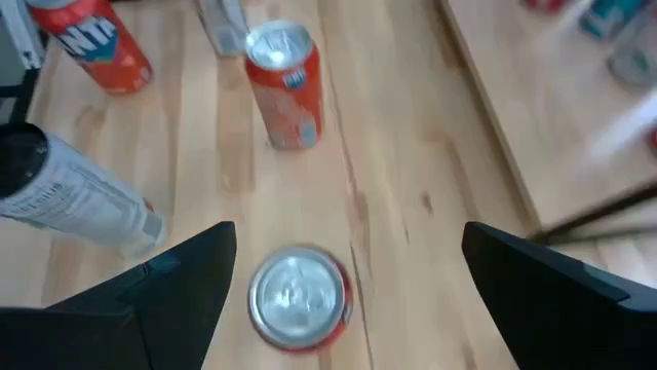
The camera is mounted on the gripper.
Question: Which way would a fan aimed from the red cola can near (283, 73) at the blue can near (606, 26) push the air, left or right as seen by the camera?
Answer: Right.

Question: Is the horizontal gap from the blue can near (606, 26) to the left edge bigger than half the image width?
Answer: Yes.

